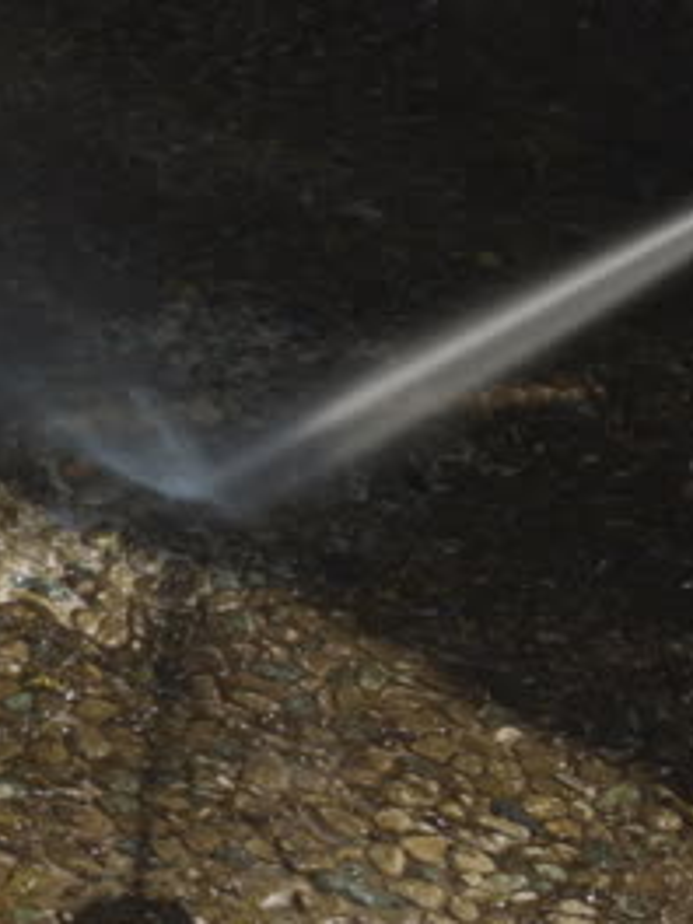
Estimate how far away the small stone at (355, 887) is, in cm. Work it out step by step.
Endpoints: (316, 872), (398, 904)
Physical size ≈ 21.4 cm
Size in the image = √((398 - 316)² + (904 - 872)²) = 88 px
Focal length ≈ 2020 px
Distance = focal length · physical size / size in the image = 2020 · 21.4 / 88 = 491.2 cm
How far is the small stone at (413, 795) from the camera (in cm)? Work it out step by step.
Endpoints: (383, 791), (437, 790)
Physical size ≈ 14.1 cm
Size in the image = √((437 - 383)² + (791 - 790)²) = 54 px
Distance = focal length · physical size / size in the image = 2020 · 14.1 / 54 = 527.4 cm
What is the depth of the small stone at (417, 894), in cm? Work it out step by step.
Endpoints: (394, 887), (447, 898)
Physical size ≈ 13.3 cm
Size in the image = √((447 - 394)² + (898 - 887)²) = 54 px
Distance = focal length · physical size / size in the image = 2020 · 13.3 / 54 = 497.5 cm
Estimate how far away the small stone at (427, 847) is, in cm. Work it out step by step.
Endpoints: (400, 842), (447, 851)
Physical size ≈ 12.1 cm
Size in the image = √((447 - 400)² + (851 - 842)²) = 48 px
Distance = focal length · physical size / size in the image = 2020 · 12.1 / 48 = 509.2 cm
